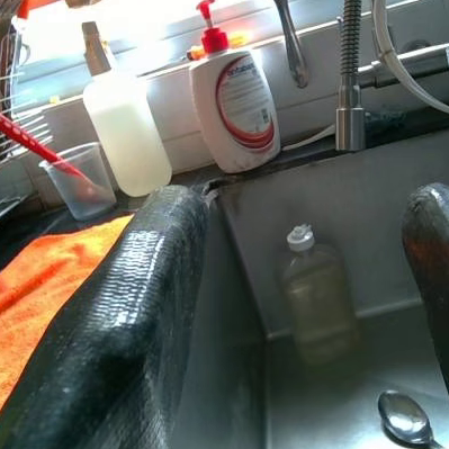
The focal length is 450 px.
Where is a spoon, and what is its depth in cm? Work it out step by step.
Pixel: (406, 418)
Edges: (387, 436), (427, 415)
Apparent size = √((427 - 387)² + (436 - 415)²) = 45 px
Physical size ≈ 4.3 cm
Distance = focal length · physical size / apparent size = 450 · 4.3 / 45 = 43.0 cm
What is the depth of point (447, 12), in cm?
51.1
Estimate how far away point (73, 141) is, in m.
0.56
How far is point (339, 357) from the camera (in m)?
0.52
